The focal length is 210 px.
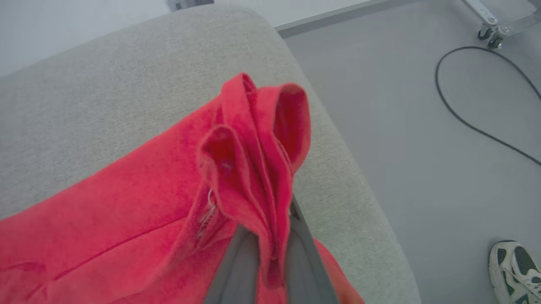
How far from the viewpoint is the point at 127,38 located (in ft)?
0.97

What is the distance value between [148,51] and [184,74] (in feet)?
0.25

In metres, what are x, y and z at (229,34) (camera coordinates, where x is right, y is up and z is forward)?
(-0.057, 0.167, 0.291)

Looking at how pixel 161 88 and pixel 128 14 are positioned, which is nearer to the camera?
pixel 161 88

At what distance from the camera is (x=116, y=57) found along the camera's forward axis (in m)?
0.28

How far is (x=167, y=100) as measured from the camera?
241mm

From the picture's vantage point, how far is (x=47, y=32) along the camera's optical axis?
1.204ft

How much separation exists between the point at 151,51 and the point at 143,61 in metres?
0.02

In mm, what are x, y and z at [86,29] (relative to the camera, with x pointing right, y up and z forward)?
(-370, 247, 396)

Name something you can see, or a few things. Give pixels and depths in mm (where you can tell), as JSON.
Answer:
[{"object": "garment", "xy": [126, 203]}, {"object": "grey cushion", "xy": [84, 84], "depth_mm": 256}]

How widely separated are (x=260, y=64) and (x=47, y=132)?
25.8 cm

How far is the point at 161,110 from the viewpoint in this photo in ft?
0.77

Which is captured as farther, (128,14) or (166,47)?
(128,14)

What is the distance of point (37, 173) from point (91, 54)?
181 mm

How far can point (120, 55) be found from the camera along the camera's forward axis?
27.8 centimetres

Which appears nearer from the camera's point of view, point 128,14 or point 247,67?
point 247,67

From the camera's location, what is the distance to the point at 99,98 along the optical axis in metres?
0.24

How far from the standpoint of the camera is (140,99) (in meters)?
0.24
